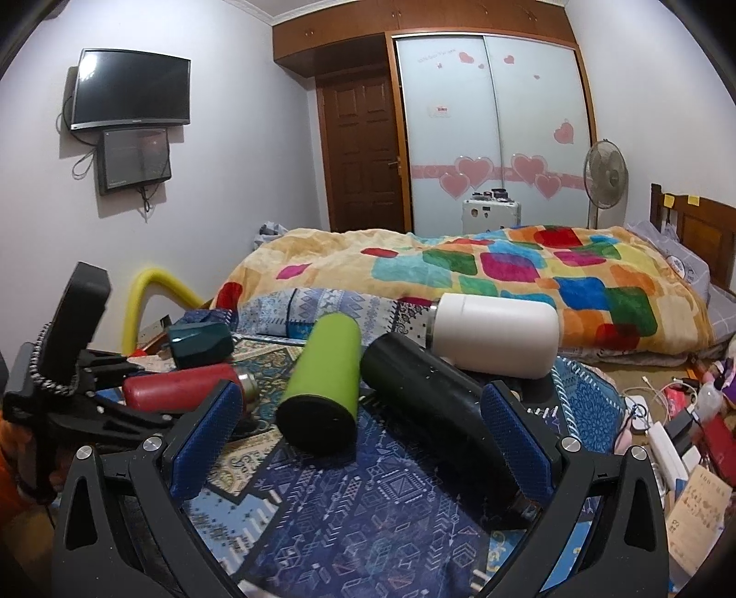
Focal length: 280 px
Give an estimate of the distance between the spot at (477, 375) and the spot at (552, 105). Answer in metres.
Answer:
2.243 metres
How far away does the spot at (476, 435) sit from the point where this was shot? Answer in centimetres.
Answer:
15.5 centimetres
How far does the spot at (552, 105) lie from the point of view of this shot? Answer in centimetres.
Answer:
131.8 centimetres
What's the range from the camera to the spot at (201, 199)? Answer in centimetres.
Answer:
138.3 centimetres
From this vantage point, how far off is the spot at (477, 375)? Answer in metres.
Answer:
0.279 metres
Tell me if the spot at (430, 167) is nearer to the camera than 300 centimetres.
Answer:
yes
